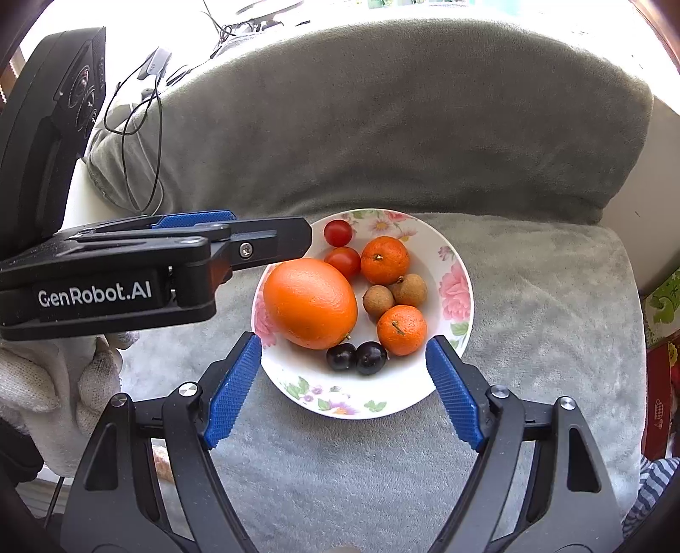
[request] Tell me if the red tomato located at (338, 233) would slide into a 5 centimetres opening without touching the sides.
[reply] Yes
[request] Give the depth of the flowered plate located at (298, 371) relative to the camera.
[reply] 19.2 centimetres
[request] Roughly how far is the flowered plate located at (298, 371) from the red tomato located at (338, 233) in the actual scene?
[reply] 12.1 centimetres
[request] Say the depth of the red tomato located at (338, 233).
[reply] 22.9 centimetres
